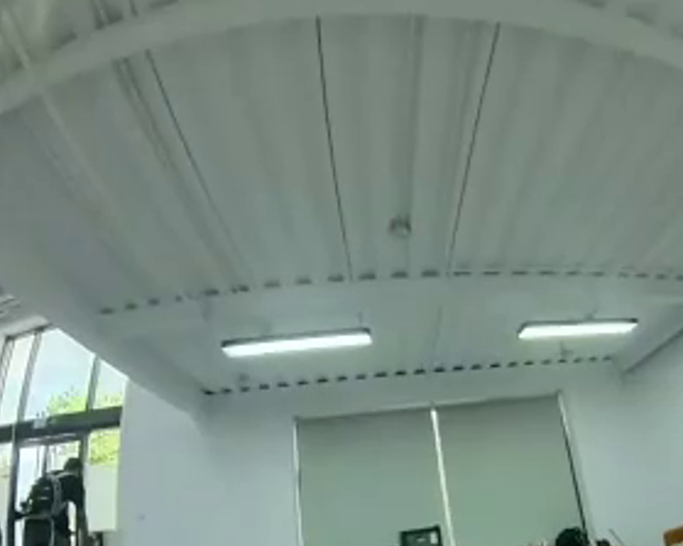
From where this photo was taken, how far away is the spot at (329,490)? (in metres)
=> 3.990 metres
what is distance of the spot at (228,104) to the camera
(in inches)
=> 74.5 inches
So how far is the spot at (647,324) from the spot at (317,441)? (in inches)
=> 170.9 inches
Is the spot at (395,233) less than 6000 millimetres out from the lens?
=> yes
